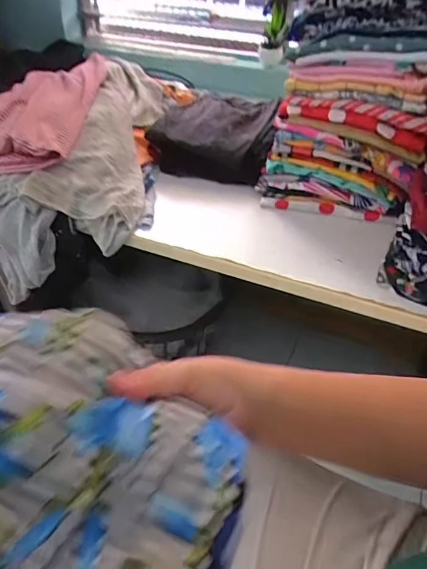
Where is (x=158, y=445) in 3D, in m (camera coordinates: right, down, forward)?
(-0.032, 0.093, 0.252)

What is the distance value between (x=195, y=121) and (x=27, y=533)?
0.65 m

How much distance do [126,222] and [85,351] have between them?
338 millimetres

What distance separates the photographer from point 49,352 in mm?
250

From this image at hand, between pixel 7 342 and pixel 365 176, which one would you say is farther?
pixel 365 176

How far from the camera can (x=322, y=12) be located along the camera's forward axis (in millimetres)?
500

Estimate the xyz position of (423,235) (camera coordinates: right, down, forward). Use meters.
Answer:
(0.211, -0.049, 0.438)

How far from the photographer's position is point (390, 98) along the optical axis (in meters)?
0.52

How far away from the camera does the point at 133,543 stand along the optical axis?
0.23m

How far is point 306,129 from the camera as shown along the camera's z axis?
575mm

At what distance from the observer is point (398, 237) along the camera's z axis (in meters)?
0.46

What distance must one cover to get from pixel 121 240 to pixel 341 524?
1.337 ft

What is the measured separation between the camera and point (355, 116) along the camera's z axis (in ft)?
1.77

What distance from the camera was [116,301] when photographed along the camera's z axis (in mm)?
1009

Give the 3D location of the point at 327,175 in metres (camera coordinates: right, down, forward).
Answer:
(0.157, -0.150, 0.597)

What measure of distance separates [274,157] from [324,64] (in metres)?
0.13

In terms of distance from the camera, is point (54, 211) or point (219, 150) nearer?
point (54, 211)

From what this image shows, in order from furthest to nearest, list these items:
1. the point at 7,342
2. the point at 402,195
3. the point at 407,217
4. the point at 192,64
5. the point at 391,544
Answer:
the point at 192,64 > the point at 402,195 > the point at 407,217 > the point at 391,544 > the point at 7,342

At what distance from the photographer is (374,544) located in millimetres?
411

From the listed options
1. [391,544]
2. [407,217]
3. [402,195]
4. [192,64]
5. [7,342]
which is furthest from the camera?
[192,64]

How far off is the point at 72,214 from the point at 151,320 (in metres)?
0.47

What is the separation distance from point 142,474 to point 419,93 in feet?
1.64

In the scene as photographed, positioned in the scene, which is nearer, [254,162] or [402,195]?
[402,195]
